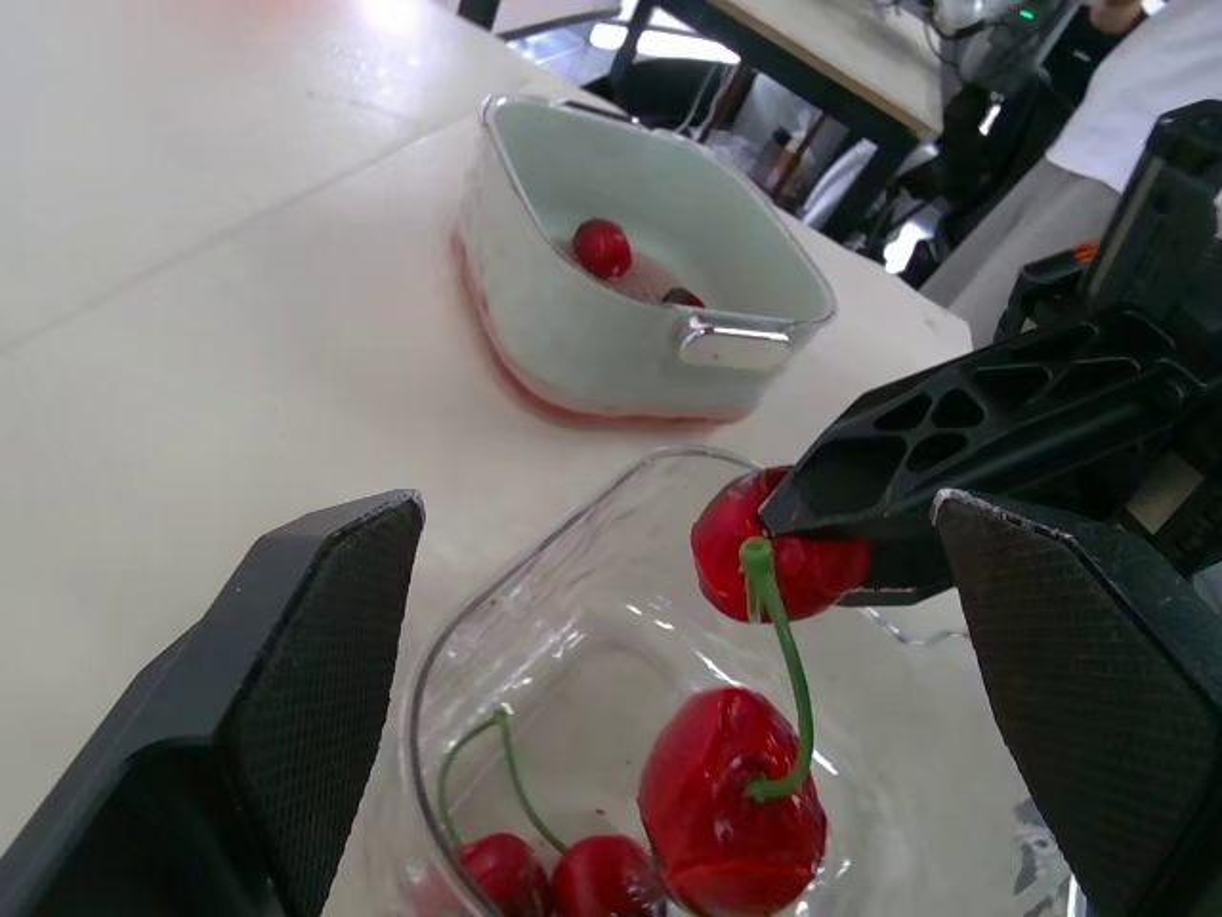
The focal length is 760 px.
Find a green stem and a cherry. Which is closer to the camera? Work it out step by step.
Green stem: pixel (757, 558), depth ~ 11.4 cm
Cherry: pixel (600, 243), depth ~ 36.7 cm
Depths: 11.4 < 36.7
Answer: green stem
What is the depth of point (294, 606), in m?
0.064
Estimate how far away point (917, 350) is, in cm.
53.7
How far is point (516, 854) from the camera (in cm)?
17.7
